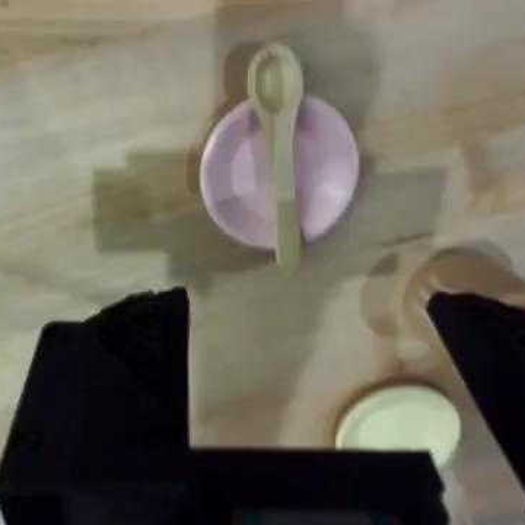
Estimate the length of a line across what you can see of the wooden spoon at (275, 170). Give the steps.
Real size ≈ 10.3 cm
Edges: (275, 43), (275, 255)
Size in the image = 255 - 43 = 212 px
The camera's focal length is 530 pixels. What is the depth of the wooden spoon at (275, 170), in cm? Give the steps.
Depth = focal length × real size / size in the image = 530 × 10.3 / 212 = 25.8 cm
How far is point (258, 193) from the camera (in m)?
0.273
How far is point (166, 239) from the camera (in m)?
0.285
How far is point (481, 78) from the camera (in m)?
0.263
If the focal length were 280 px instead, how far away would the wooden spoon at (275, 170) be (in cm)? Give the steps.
Depth = focal length × real size / size in the image = 280 × 10.3 / 212 = 13.6 cm
